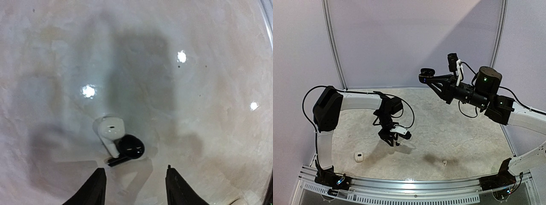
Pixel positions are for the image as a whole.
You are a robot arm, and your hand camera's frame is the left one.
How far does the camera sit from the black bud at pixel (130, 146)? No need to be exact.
The depth is 0.09 meters.
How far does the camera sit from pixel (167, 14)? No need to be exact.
The depth is 0.09 meters.
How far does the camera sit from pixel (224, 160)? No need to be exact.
The depth is 0.12 meters.
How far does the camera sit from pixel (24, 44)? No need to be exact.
The depth is 0.08 meters.
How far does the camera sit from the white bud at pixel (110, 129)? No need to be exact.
The depth is 0.09 meters.
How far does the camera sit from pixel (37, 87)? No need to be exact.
The depth is 0.09 meters.
